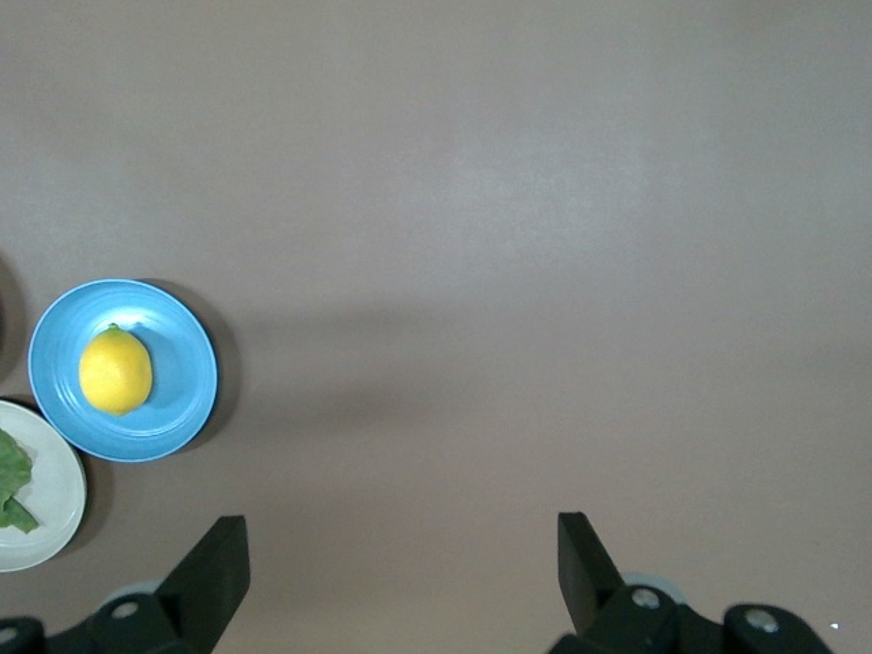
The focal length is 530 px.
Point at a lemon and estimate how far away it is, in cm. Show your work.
Position in the image: (113, 364)
Edges: (92, 342), (140, 405)
Apparent size = sqrt((140 - 92)**2 + (405 - 342)**2) = 79 px
Real size ~ 7.8 cm
Distance from the camera = focal length * real size / apparent size = 530 * 7.8 / 79 = 52.3 cm
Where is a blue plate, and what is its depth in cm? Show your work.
Position in the image: (158, 428)
Edges: (29, 370), (215, 370)
Apparent size = 215 - 29 = 186 px
Real size ~ 19.5 cm
Distance from the camera = focal length * real size / apparent size = 530 * 19.5 / 186 = 55.6 cm
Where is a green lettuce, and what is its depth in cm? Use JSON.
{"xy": [17, 466], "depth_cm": 57.9}
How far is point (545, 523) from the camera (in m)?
0.60
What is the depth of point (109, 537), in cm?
60.9
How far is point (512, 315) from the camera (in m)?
0.57
